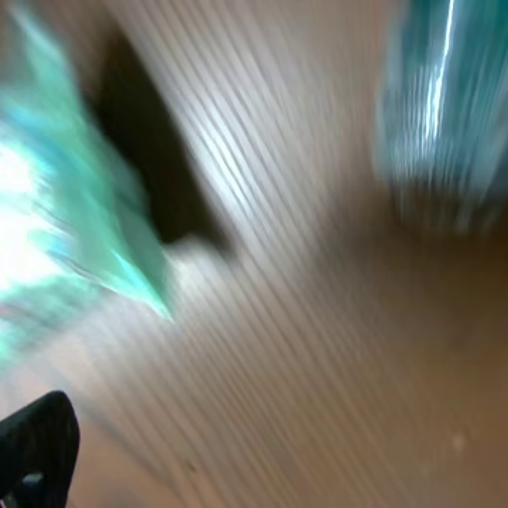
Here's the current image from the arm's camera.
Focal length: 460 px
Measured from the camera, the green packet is 12.4 centimetres away.
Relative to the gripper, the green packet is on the left.
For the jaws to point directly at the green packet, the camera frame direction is up.
